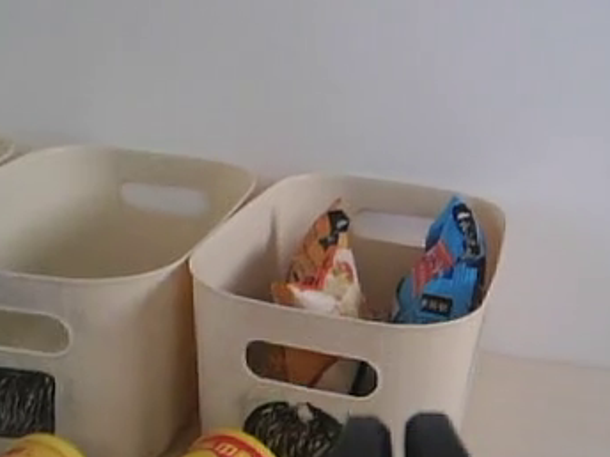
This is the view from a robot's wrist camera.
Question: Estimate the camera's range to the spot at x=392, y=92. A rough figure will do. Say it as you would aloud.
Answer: Sixty-seven centimetres

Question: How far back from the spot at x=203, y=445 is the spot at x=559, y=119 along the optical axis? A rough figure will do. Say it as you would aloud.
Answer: Seventeen centimetres

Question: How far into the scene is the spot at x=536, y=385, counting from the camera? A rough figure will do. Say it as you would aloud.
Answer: Sixty-nine centimetres

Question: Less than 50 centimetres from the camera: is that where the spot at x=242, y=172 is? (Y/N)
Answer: N

